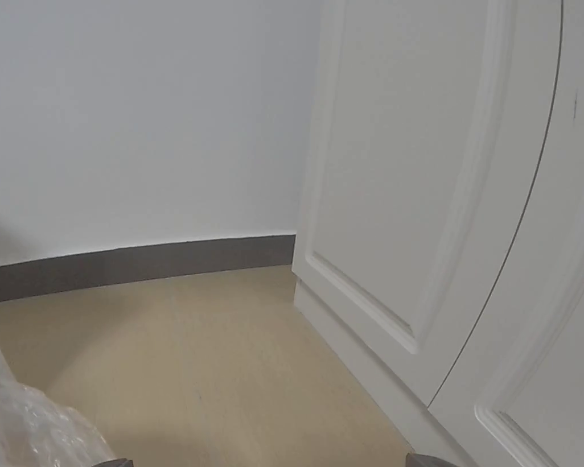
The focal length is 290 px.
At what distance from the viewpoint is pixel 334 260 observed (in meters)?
0.497

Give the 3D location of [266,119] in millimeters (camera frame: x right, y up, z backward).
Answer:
(-59, 280, -721)

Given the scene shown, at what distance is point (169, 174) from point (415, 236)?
544 millimetres

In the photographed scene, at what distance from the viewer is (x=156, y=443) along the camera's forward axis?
286mm

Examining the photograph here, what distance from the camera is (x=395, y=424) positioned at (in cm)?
36.5

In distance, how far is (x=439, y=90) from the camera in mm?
309

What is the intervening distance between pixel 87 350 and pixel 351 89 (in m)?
0.618

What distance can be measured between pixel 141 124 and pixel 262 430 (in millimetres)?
637

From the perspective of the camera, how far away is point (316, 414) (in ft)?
1.235

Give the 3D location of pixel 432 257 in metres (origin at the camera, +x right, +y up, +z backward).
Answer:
(0.160, -0.021, -0.324)

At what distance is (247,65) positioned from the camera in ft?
2.163

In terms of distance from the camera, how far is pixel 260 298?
2.239ft

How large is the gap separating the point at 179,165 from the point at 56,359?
0.483m

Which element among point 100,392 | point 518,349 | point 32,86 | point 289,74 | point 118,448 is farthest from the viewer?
point 289,74

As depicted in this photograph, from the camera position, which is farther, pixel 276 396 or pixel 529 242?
pixel 276 396

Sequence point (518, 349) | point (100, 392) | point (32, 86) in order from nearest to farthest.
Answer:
point (518, 349)
point (100, 392)
point (32, 86)

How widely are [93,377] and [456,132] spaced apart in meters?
0.596

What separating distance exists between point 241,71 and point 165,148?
244 mm

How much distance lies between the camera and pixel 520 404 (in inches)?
8.20

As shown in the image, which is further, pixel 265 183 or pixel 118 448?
pixel 265 183

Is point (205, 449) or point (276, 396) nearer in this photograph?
point (205, 449)

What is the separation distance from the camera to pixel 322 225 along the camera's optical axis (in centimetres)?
53.1

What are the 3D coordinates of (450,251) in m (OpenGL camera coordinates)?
(0.171, -0.013, -0.302)
